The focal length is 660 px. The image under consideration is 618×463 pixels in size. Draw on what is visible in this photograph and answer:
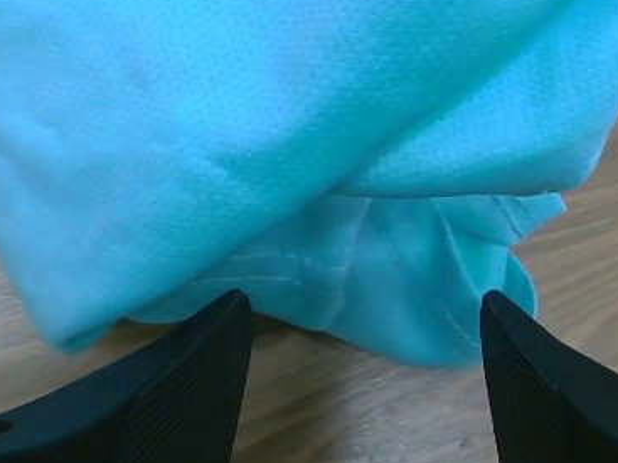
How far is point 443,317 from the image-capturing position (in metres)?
0.177

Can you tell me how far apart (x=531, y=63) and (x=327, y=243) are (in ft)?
0.243

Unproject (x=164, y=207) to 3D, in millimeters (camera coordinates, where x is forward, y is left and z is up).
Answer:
(108, 23, 4)

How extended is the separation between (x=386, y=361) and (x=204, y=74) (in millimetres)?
114

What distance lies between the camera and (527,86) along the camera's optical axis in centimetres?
10.5

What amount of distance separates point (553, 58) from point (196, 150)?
0.059m

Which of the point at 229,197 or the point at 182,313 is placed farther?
the point at 182,313

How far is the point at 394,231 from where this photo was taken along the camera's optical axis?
6.74 inches

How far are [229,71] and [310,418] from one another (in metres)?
0.113

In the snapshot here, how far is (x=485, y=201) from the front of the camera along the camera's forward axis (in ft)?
0.598

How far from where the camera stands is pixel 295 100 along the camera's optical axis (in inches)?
3.87

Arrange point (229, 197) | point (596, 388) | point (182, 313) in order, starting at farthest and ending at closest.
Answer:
point (182, 313) → point (229, 197) → point (596, 388)

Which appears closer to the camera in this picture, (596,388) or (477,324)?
(596,388)

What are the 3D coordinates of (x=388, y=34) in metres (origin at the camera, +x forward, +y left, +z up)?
(0.094, -0.011, 0.028)

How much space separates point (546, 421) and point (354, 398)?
0.346ft

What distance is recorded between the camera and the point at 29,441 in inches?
2.88

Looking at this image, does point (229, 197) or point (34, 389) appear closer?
point (229, 197)

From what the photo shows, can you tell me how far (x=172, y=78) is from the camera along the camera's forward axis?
0.104 meters

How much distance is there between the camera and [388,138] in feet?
0.352

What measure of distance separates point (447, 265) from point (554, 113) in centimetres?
7.6

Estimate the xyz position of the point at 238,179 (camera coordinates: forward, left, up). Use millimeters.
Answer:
(104, 11, 8)

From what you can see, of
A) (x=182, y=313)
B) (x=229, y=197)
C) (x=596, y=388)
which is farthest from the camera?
(x=182, y=313)

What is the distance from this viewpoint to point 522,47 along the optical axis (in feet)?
0.337
